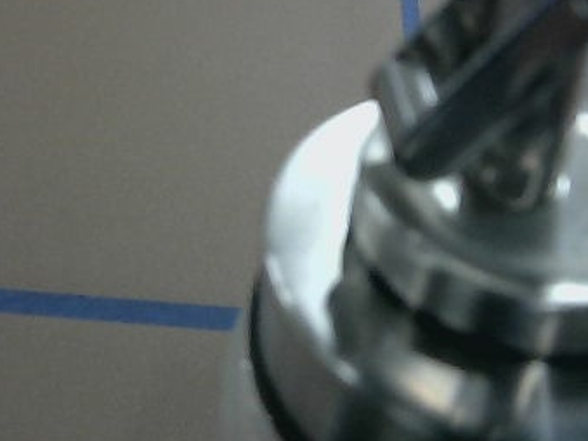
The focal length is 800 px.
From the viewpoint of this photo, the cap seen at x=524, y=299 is 13.4 cm away.
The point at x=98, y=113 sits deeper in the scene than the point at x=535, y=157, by 22.0 cm.
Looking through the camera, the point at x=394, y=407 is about 13.9 cm away.
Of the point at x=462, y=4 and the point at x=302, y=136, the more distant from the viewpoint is the point at x=302, y=136.
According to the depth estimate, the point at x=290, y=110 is 36.6 cm from the camera.
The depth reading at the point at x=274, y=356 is 15.9 cm.
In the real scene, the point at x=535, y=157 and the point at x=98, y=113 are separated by 25.8 cm, point to point.
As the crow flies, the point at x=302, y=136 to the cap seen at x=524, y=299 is 22.8 cm.
